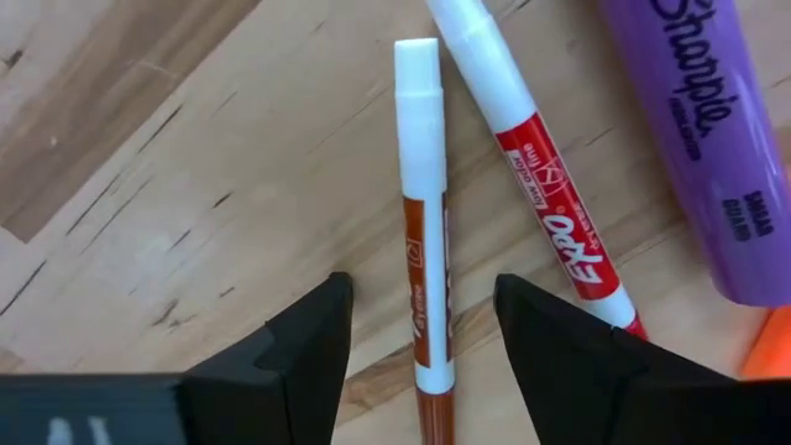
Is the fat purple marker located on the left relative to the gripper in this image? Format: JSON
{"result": false}

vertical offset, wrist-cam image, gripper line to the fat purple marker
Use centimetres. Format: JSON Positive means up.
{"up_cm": 5}

